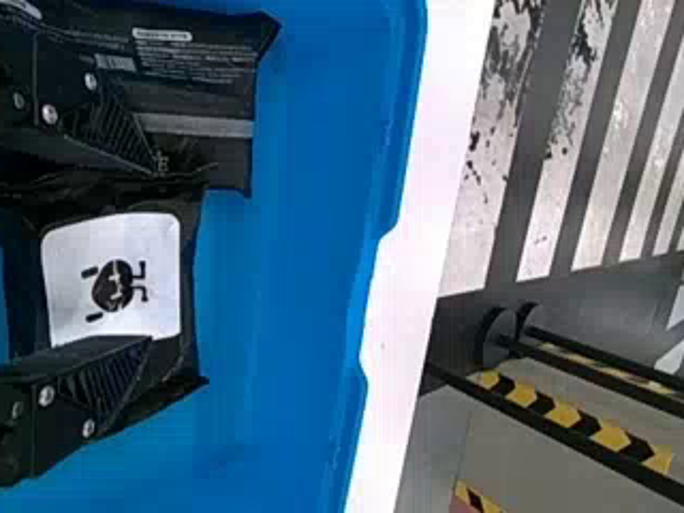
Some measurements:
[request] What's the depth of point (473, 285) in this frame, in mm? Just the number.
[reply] 2138
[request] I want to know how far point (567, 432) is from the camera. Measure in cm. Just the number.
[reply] 141
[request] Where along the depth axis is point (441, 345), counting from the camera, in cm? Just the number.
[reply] 208
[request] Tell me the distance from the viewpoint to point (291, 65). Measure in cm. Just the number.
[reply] 25
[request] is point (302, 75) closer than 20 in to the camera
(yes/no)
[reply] yes
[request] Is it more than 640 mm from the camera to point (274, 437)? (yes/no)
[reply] no
